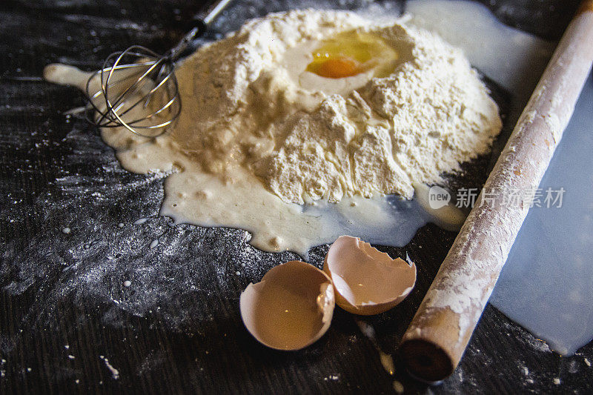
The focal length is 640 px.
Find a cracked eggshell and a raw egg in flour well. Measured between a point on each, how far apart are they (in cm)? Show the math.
Cracked eggshell: pixel (288, 306), depth ≈ 30.7 cm
Raw egg in flour well: pixel (352, 55), depth ≈ 41.0 cm
Gap in the image plane ≈ 14.9 cm
Depth gap = 41.0 − 30.7 = 10.3 cm
Distance = √(gap in the image plane² + depth gap²) = √(14.9² + 10.3²) = 18.1 cm
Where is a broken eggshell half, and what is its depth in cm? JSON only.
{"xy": [367, 276], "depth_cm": 31.6}
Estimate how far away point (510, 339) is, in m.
0.31
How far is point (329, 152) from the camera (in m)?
0.36
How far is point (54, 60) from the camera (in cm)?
45.1
